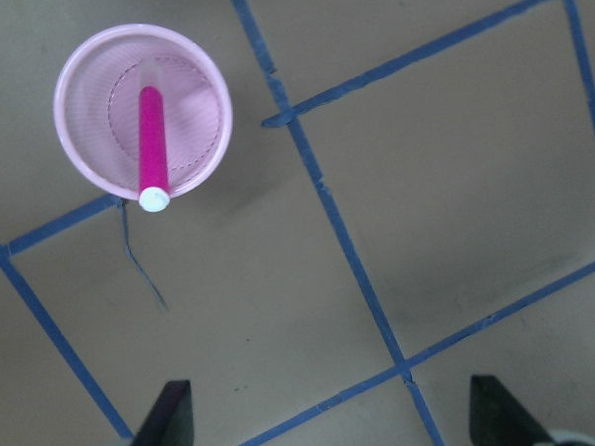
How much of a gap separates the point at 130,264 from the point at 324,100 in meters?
0.196

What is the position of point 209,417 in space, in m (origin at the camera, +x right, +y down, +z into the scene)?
(-0.076, 0.169, 0.397)

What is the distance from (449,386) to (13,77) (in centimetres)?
43.9

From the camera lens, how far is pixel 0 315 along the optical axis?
0.348 m

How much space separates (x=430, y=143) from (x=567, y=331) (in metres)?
0.235

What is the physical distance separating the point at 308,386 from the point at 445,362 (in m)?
0.129

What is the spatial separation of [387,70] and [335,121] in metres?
0.055

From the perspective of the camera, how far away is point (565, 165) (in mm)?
395

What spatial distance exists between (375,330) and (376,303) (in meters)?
0.026

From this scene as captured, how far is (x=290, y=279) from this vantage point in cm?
37.9

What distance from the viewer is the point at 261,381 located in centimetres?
39.7

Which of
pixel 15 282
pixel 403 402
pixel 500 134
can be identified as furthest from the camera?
pixel 403 402

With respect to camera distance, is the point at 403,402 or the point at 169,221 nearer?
the point at 169,221

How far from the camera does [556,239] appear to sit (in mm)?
411

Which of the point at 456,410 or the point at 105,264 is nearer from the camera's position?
the point at 105,264

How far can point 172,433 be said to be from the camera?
122 mm

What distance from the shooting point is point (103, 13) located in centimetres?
31.0

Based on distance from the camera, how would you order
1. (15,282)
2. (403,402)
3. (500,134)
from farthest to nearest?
(403,402) > (500,134) > (15,282)

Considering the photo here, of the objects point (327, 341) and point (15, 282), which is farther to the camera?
point (327, 341)

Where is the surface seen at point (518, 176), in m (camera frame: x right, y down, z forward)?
(0.188, -0.040, 0.390)

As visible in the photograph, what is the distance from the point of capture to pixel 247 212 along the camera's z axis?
36.0 cm

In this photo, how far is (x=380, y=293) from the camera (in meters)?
0.395

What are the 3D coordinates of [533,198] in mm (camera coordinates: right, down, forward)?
(205, -21, 398)
